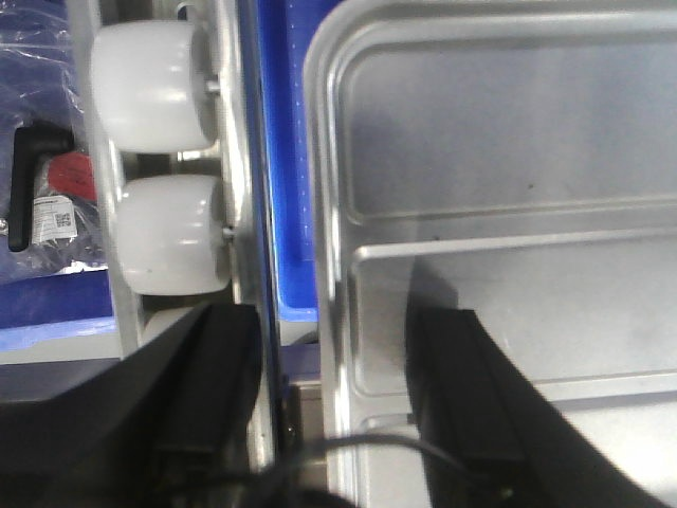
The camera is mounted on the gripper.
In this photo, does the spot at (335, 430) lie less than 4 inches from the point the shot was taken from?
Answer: nope
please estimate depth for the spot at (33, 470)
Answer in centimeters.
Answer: 6 centimeters
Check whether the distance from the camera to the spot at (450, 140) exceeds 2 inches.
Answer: yep
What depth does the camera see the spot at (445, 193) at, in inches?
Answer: 5 inches
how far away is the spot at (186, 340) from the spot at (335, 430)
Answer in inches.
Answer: 2 inches
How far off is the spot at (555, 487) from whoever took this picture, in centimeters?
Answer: 6 centimeters
